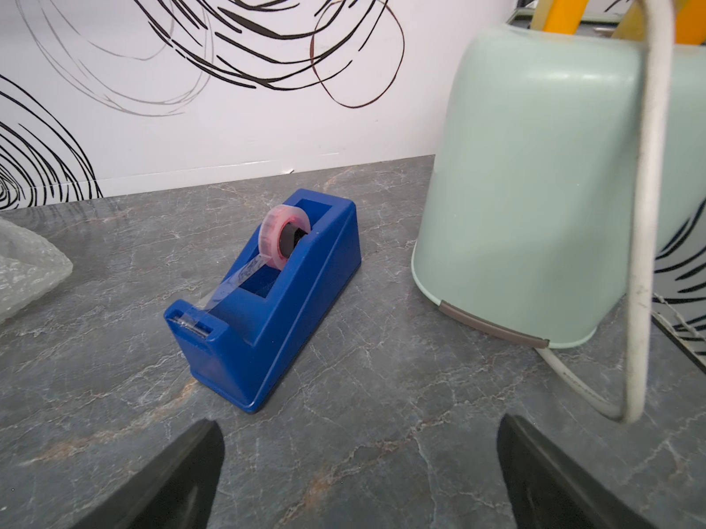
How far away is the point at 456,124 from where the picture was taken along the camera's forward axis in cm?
15.2

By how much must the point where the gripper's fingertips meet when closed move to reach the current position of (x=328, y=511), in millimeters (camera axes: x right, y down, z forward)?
(-16, 71, 61)

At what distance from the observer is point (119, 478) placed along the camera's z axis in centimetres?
17.6

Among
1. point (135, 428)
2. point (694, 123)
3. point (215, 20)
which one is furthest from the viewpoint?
point (215, 20)

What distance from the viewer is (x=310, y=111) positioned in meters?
0.43

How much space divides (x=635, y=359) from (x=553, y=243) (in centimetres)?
6.4

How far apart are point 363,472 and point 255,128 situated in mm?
422

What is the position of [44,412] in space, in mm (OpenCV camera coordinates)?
(-212, 95, 208)

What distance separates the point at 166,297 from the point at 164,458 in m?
0.24

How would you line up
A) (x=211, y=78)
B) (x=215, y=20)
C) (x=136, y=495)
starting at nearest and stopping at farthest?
(x=136, y=495)
(x=215, y=20)
(x=211, y=78)

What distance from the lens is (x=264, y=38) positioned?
14.65 inches

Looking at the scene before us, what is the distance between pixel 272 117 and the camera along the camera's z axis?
0.43 m

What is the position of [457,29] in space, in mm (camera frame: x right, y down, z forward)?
(136, -286, 381)

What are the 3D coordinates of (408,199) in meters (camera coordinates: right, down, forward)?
(0.069, -0.075, 0.363)

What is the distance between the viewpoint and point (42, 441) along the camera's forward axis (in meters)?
0.20

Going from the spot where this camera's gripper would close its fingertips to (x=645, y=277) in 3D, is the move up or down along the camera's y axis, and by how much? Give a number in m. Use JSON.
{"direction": "up", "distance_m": 0.046}

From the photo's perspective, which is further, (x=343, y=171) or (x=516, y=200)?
(x=343, y=171)

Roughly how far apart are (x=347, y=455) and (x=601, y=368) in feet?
0.58

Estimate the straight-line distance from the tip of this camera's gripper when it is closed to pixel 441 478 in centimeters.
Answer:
10.0

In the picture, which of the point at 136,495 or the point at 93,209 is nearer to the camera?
the point at 136,495

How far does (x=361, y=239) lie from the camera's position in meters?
0.31

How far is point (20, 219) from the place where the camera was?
39.9cm

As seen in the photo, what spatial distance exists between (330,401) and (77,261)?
323mm

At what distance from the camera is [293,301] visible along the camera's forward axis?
0.20 m

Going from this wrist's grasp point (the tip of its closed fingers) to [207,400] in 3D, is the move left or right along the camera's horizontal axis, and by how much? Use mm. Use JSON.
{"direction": "left", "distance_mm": 102}

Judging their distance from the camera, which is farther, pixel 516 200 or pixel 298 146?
pixel 298 146

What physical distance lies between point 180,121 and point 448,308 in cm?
43.3
